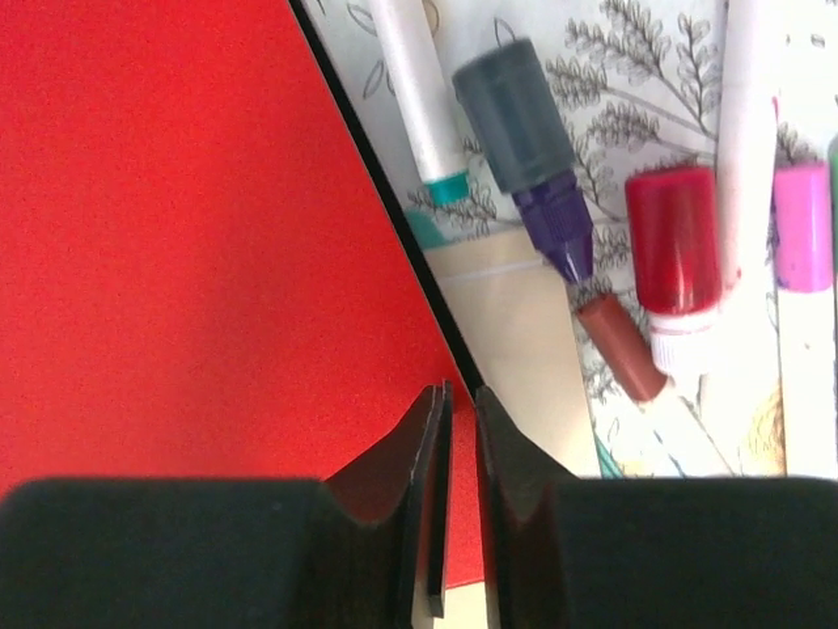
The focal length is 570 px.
- If the red folder at (x=174, y=326) stays put and the purple pen at (x=502, y=91) is nudged so they separate, which way is the purple pen at (x=502, y=91) nudged, right or left, as the camera sees it?
- right
- Which of the image's two halves, left or right, should you print if you want the red folder at (x=174, y=326) in the print?
- left
- Which is safer from a crop that removes the top part of the photo, the purple pen at (x=502, y=91) or the red folder at (x=174, y=326)?
- the red folder
- Viewing this photo on a small screen that starts at the top and scrolls down, which of the red folder at (x=174, y=326) or the purple pen at (x=502, y=91) comes into view first?
- the purple pen
- Which gripper side, right or left, should face the red-capped bottle at (x=672, y=195) for a sideways push, as the camera sees it?
- right
- In the camera's image, would moving the purple pen at (x=502, y=91) straight to the right head it toward the red-capped bottle at (x=672, y=195)?
- yes
